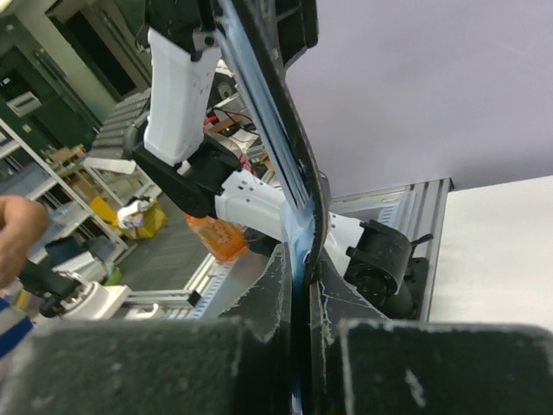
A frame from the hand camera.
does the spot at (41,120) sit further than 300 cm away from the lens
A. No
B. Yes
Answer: B.
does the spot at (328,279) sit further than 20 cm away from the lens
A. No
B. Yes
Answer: A.
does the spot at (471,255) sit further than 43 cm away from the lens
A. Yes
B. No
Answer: A.
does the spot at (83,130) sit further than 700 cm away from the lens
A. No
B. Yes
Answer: A.
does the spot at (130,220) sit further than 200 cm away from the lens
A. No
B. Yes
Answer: B.
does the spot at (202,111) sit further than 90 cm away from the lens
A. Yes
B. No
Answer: B.
